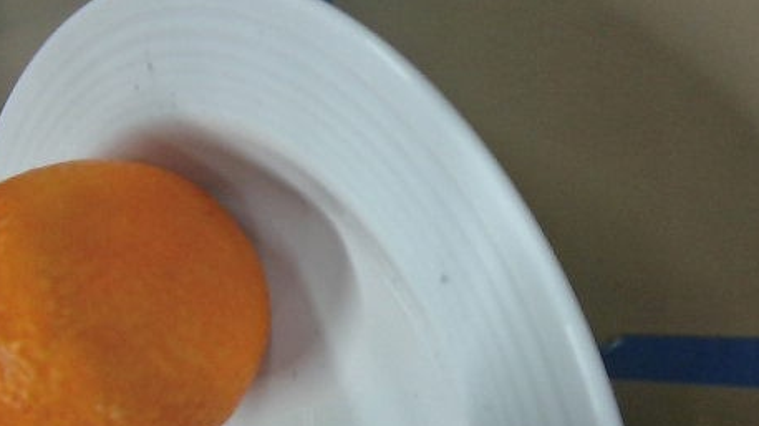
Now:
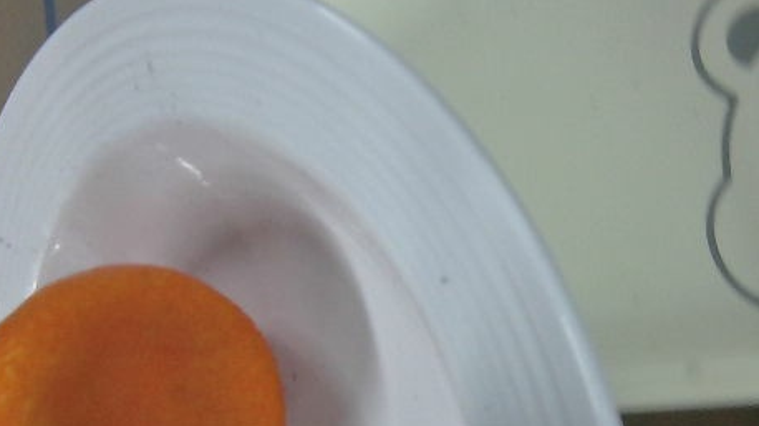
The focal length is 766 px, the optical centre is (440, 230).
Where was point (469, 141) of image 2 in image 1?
moved
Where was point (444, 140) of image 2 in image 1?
moved
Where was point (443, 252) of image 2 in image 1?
moved
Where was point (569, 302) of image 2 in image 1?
moved
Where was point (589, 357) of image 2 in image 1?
moved
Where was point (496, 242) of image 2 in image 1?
moved
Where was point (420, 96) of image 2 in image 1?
moved
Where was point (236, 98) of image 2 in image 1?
moved
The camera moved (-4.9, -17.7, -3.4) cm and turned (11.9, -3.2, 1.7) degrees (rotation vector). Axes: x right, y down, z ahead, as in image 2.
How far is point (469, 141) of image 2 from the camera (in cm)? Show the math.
In image 1: it moved, so can't triangulate
Estimated depth: about 11.5 cm
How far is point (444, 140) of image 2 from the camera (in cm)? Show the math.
In image 1: it moved, so can't triangulate
Estimated depth: about 11.7 cm
